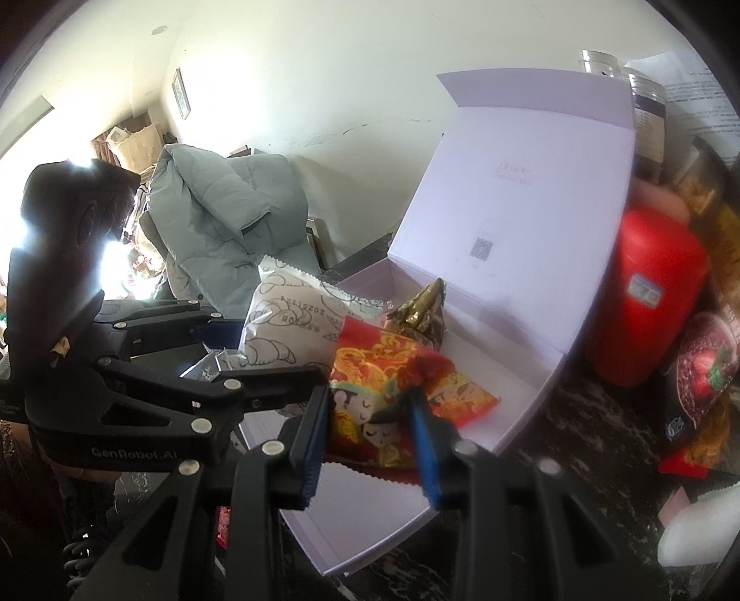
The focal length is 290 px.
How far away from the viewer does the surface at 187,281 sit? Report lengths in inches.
27.5 inches.
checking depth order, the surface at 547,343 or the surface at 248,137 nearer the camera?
The surface at 547,343.
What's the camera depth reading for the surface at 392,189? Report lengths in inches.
23.3 inches.
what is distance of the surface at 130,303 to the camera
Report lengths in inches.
5.2 inches.
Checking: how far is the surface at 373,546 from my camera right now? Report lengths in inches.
4.6 inches.
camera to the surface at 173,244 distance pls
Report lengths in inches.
24.4 inches.
